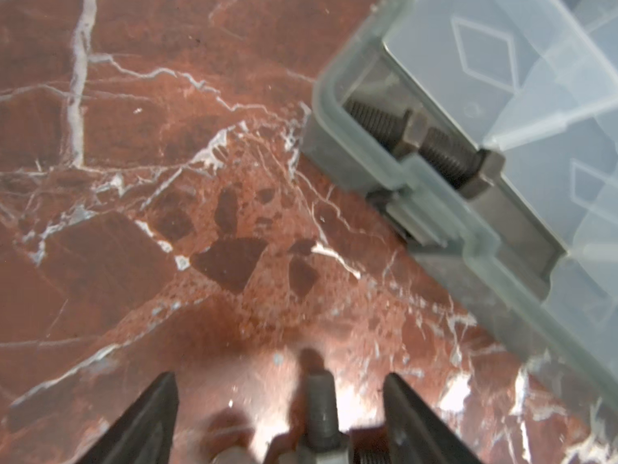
Tell me how far into the scene the dark screw at (320, 406) sits, measured from the camera. Report lengths in cm. Answer in JSON.
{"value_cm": 11.6}

The spot at pixel (273, 326): more than 8cm from the lens or not? Answer in JSON.
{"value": true}

Can you estimate how far the dark screw at (320, 406) is from the spot at pixel (107, 385)? Report lengths in cm. Answer in JSON.
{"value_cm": 8.9}

I'm trying to tell which is farther from the camera, the spot at pixel (51, 264) or the spot at pixel (139, 409). Answer in JSON.
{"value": "spot at pixel (51, 264)"}

between the spot at pixel (372, 448) and the spot at pixel (9, 431) which is further from camera
Answer in JSON.
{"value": "spot at pixel (372, 448)"}

Compute the depth of the spot at pixel (416, 155) in camera coordinates. Report lengths in cm. Answer in JSON.
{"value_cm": 8.5}

